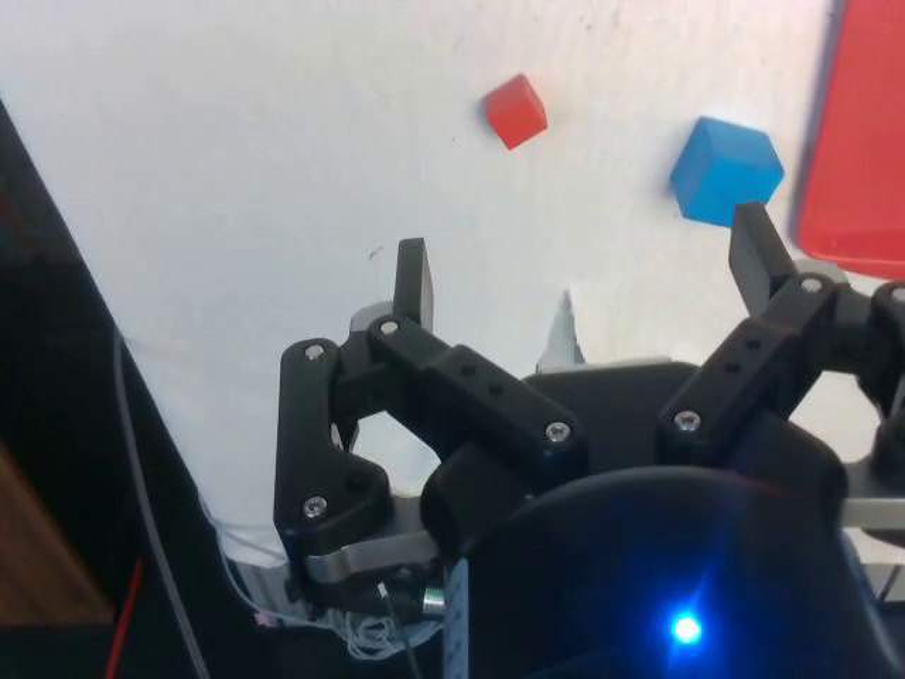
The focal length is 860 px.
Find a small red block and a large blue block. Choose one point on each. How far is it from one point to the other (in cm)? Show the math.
Small red block: at (515, 108), depth ≈ 54.1 cm
Large blue block: at (726, 170), depth ≈ 54.5 cm
Difference in the image plane ≈ 13.8 cm
Depth difference = 54.5 - 54.1 = 0.4 cm
Total distance = √(difference in the image plane² + depth difference²) = √(13.8² + 0.4²) = 13.8 cm
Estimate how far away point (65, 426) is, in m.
1.502
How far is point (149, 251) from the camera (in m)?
0.662
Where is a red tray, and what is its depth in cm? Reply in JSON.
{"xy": [860, 140], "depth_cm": 58.5}
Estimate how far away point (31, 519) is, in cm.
103.7
